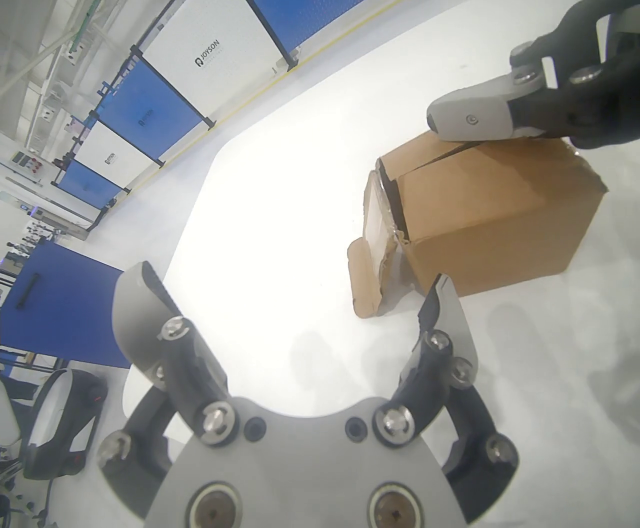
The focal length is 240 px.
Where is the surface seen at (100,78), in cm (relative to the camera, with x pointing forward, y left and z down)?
(344.2, 333.2, -293.8)

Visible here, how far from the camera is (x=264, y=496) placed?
0.047 meters

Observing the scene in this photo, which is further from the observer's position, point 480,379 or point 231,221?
point 231,221

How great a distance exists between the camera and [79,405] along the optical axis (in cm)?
149.2

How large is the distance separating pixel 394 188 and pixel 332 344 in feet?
0.438

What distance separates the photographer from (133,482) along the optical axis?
0.055 metres

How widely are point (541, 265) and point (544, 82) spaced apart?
0.102 m

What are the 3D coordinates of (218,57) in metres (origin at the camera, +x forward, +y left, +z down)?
(2.727, 1.105, -2.468)

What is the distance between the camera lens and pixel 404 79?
0.318m

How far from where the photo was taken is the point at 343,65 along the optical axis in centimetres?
203.8

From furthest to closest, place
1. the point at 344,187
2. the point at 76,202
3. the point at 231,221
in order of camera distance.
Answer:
the point at 76,202
the point at 231,221
the point at 344,187

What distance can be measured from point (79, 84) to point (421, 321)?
592.3cm

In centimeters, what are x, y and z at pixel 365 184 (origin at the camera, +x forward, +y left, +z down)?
(26.9, -6.2, -9.0)

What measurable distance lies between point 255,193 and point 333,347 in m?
0.298

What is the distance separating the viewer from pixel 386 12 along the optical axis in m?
2.103

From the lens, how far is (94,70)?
11.020 ft

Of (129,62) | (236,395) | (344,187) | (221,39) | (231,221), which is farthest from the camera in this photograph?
(129,62)

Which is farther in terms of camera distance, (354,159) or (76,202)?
(76,202)

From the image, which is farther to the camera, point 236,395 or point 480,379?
point 236,395

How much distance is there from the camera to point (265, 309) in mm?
265

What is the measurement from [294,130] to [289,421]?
46.2 cm

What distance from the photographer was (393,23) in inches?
75.61

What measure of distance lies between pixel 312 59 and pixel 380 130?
121.72 inches
